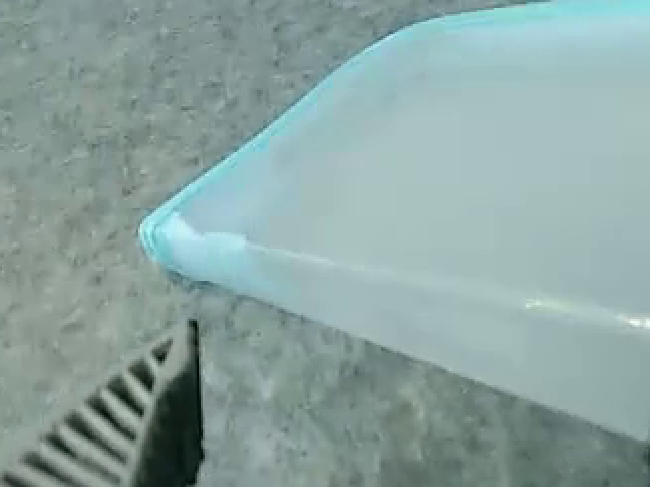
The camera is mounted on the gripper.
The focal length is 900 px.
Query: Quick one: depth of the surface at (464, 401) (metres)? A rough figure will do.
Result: The depth is 0.25 metres.
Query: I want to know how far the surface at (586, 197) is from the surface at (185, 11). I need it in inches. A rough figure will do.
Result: Best guess: 9 inches.
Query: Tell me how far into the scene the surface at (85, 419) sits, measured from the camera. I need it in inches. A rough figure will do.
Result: Maybe 4 inches.
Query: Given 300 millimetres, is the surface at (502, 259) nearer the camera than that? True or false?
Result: True
